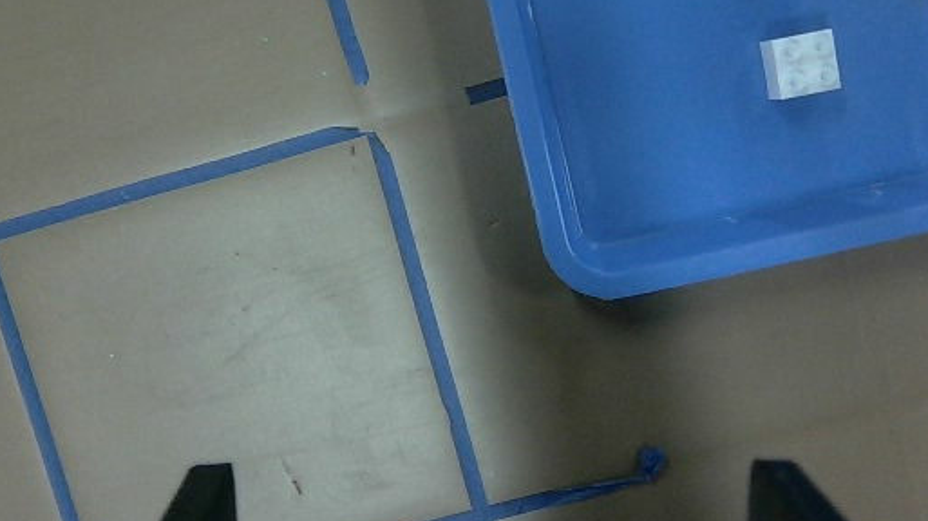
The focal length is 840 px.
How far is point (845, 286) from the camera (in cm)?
47.5
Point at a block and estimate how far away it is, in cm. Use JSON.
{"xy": [802, 67], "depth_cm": 44.4}
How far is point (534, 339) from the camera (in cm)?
48.4
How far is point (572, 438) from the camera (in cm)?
48.8
